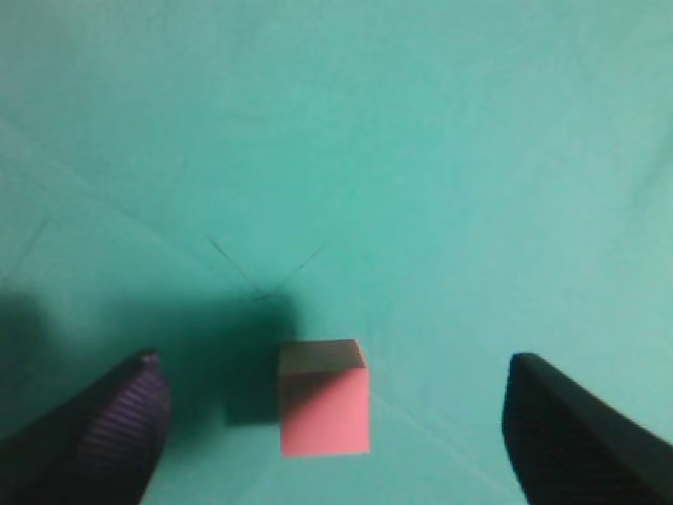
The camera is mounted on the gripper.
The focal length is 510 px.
| the single cube depth (from camera) | 17 centimetres |
| grip width for the single cube | 3 centimetres |
